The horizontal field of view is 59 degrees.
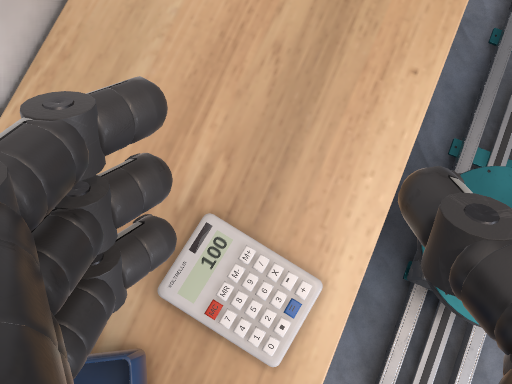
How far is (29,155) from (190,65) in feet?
1.548

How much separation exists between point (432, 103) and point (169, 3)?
120.1 cm

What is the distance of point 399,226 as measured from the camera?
1.441m

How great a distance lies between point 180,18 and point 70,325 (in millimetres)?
501

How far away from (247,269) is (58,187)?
38.8cm

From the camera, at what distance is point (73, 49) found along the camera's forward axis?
539 mm

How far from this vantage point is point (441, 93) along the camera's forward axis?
1.531 metres

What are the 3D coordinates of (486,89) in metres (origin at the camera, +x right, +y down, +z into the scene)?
(0.760, -0.338, 1.491)

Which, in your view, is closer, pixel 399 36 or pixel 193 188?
pixel 193 188

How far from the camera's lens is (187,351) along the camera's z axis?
46.7 centimetres

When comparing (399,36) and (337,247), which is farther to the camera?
(399,36)

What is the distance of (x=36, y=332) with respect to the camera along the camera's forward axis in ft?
0.176

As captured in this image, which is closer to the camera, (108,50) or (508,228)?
(508,228)

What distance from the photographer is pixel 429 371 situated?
132.6 cm

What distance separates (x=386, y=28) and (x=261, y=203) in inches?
10.20

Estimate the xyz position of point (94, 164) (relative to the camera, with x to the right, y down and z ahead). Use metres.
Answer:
(-0.038, -0.006, 0.106)

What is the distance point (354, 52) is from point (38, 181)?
503 millimetres

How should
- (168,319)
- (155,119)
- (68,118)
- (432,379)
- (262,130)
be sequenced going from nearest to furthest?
1. (68,118)
2. (155,119)
3. (168,319)
4. (262,130)
5. (432,379)

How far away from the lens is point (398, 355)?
1.325 metres

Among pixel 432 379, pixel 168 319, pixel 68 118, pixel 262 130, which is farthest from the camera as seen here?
pixel 432 379

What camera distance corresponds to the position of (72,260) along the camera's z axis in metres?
0.100

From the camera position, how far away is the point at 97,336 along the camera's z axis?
0.117m

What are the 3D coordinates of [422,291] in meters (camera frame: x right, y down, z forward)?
(0.501, 0.299, 1.361)
